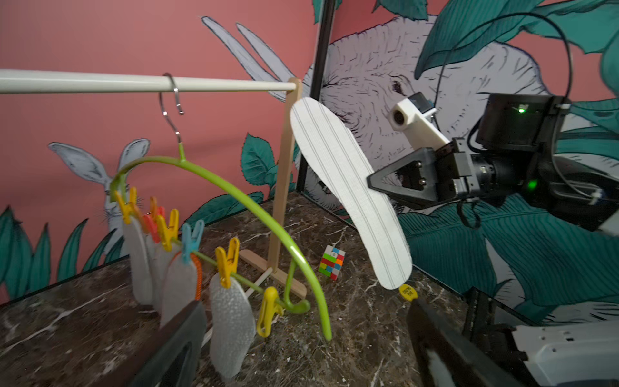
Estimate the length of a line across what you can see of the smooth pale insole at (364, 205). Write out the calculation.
Physical span ≈ 24.7 cm
Edge pixels: (300, 99), (408, 278)
Span in pixels = √((408 - 300)² + (278 - 99)²) = 209 px
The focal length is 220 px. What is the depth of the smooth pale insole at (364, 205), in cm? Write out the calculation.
Depth = focal length · physical span / span in pixels = 220 · 24.7 / 209 = 26.0 cm
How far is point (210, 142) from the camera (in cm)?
66.8
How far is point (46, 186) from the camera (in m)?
0.439
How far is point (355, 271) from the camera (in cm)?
65.7
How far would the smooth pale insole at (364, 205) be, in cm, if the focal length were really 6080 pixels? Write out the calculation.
Depth = focal length · physical span / span in pixels = 6080 · 24.7 / 209 = 718.5 cm
